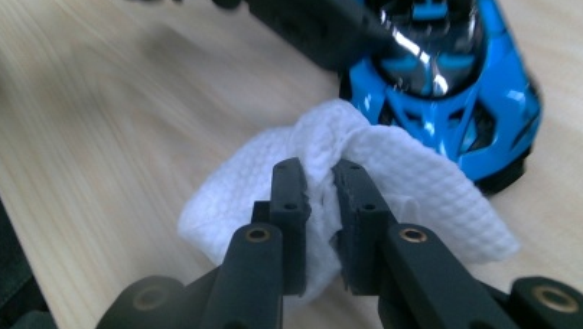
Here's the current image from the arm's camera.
Compared with the surface at (x=16, y=103), is the surface at (x=342, y=178) farther from the camera? Answer in JSON.
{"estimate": false}
Depth of the surface at (x=435, y=94) from the viewer? [centimetres] Answer in JSON.
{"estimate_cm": 11.2}
Need the camera-distance difference: the surface at (x=41, y=143) minus the surface at (x=295, y=316). [centimetres] Answer in JSON.
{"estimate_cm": 5.3}
What distance separates the surface at (x=495, y=175) from the camera? [centimetres] Answer in JSON.
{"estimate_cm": 10.4}
For the log: distance between the surface at (x=435, y=94) and the surface at (x=342, y=178)? [centimetres] Answer in JSON.
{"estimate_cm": 5.7}
From the camera, how far is the surface at (x=267, y=146)? [centimetres] Answer in JSON.
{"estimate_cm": 9.9}
